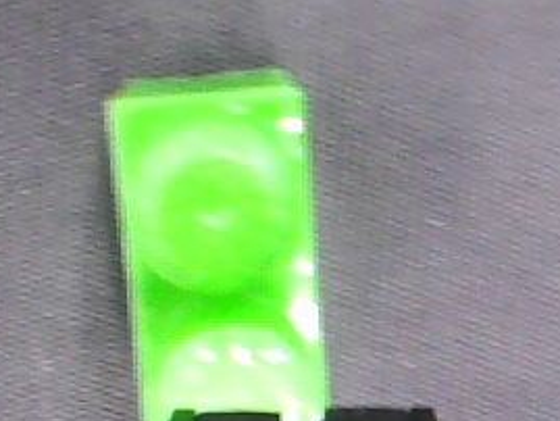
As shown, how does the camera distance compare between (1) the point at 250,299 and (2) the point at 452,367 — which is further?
(2) the point at 452,367

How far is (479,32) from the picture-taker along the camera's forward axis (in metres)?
0.196

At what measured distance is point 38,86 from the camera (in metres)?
0.196

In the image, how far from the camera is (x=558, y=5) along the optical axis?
19.6 cm

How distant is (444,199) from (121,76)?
0.068 metres

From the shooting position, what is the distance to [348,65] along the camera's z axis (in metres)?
0.197

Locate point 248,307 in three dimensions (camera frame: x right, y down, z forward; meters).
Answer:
(-0.005, 0.016, 0.168)

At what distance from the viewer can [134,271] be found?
0.163 meters

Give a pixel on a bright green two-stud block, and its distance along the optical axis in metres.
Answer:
(215, 234), 0.163 metres

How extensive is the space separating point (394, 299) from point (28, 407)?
0.244ft

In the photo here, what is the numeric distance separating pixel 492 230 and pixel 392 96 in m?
0.034

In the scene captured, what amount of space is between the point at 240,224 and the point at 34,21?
0.205 feet

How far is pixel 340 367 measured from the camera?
21.2 centimetres

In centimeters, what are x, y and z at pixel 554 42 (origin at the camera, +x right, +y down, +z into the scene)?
(5.3, -3.2, 19.7)

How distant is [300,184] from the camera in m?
0.168

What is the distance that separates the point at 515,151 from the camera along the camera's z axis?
0.202 metres

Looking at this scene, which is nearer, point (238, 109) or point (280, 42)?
point (238, 109)
